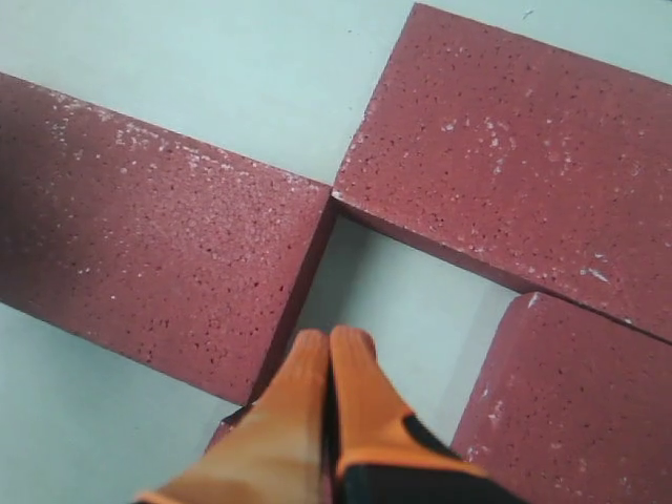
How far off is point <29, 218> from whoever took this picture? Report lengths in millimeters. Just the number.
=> 289
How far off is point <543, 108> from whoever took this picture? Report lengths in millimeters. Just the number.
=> 262
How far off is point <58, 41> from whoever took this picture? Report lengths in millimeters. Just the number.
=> 362
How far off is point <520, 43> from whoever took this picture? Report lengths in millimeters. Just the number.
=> 271
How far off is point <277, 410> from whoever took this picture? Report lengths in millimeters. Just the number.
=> 81
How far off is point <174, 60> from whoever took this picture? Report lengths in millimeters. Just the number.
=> 348
